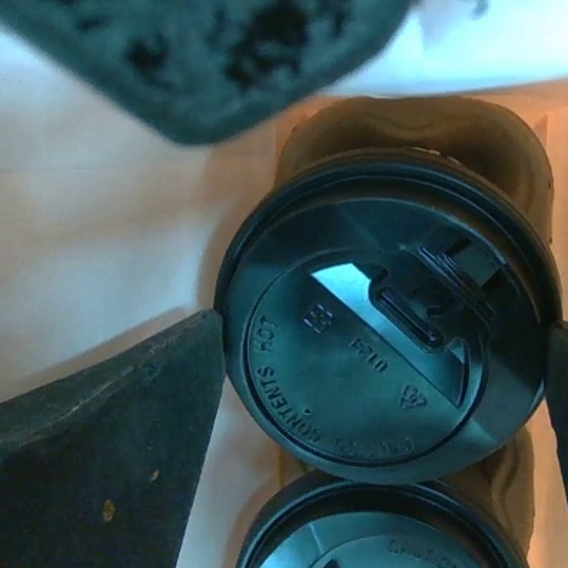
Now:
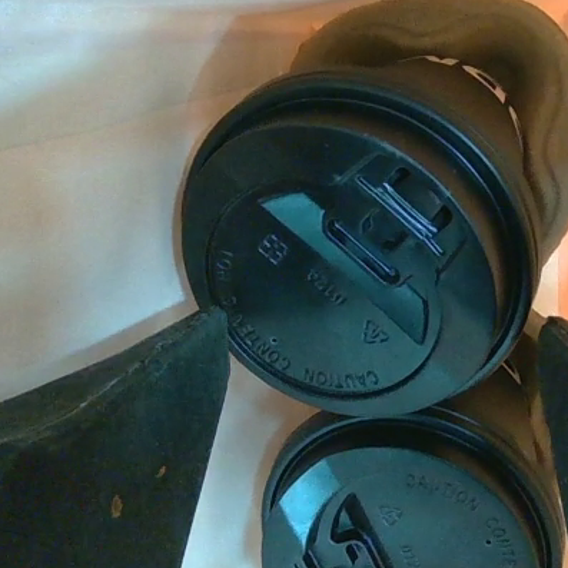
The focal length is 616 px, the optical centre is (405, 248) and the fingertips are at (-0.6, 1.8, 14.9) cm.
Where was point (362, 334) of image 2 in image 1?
[399, 399]
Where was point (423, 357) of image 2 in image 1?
[458, 421]
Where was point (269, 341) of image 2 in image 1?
[301, 412]
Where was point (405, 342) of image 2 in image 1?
[443, 406]
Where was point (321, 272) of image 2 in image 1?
[364, 339]
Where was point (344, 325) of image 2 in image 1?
[381, 392]
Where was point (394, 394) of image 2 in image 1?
[423, 460]
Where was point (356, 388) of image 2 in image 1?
[386, 456]
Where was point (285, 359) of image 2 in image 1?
[316, 431]
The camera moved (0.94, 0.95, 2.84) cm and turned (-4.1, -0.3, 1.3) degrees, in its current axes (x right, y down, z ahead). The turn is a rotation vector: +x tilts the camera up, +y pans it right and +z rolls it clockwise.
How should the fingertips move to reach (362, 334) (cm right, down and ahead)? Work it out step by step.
In image 1: (399, 399)
Lens distortion: small
Corrected for the turn = (399, 399) rotated by (4.1, 0.3, -1.3) degrees = (405, 353)
Parallax in x = 405 - 362 = 43 px
Pixels from centre = 405 - 405 = 0 px
Depth = (focal length * move right - pixels from centre * move ahead) / parallax = (616 * 0.94 - 0 * 2.84) / 43 = (579.04 - 0) / 43 = 579.04 / 43 = 13.5 cm
Right of the camera = (x - centre x) * depth / focal length = (362 - 405) * 13.5 / 616 = -0.9 cm
Down from the camera = (y - centre y) * depth / focal length = (334 - 248) * 13.5 / 616 = 1.9 cm
From the fingertips = (right, down, depth) - fingertips = (-0.9, 1.9, 13.5) - (-0.6, 1.8, 14.9) = (-0.3, 0.1, -1.4) cm
Between the fingers? maybe
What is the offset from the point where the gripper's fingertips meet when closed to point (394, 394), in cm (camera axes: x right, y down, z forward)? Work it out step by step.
In image 1: (423, 460)
Lens distortion: small
Corrected for the turn = (423, 460) rotated by (4.1, 0.3, -1.3) degrees = (430, 411)
Parallax in x = 430 - 394 = 36 px
Pixels from centre = 430 - 405 = 25 px
Depth = (focal length * move right - pixels from centre * move ahead) / parallax = (616 * 0.94 - 25 * 2.84) / 36 = (579.04 - 71) / 36 = 508.04 / 36 = 14.1 cm
Right of the camera = (x - centre x) * depth / focal length = (394 - 405) * 14.1 / 616 = -0.3 cm
Down from the camera = (y - centre y) * depth / focal length = (394 - 248) * 14.1 / 616 = 3.3 cm
From the fingertips = (right, down, depth) - fingertips = (-0.3, 3.3, 14.1) - (-0.6, 1.8, 14.9) = (0.3, 1.5, -0.8) cm
Between the fingers? yes
